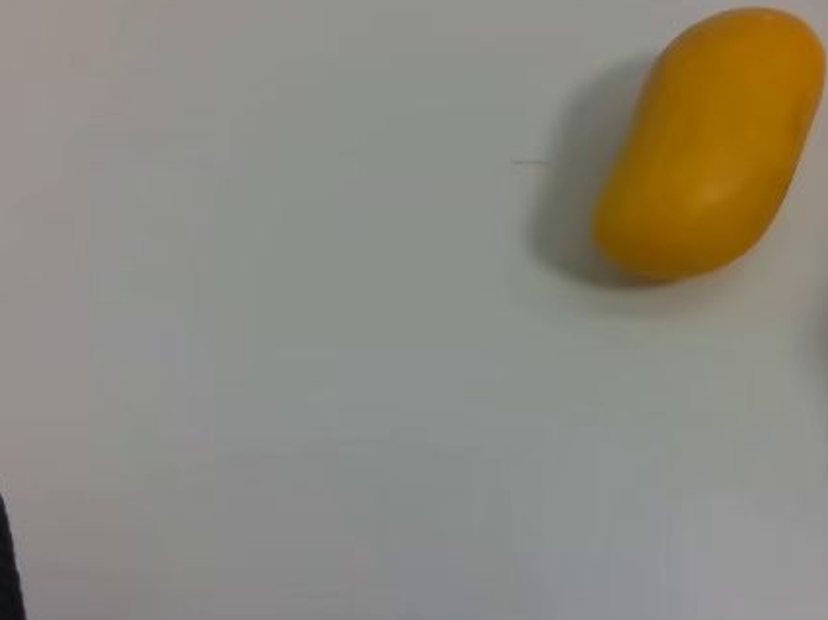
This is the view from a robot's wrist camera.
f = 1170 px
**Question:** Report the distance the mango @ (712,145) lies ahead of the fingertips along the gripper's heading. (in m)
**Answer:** 0.203 meters

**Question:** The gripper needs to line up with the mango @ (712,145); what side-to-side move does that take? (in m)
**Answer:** 0.063 meters to the right

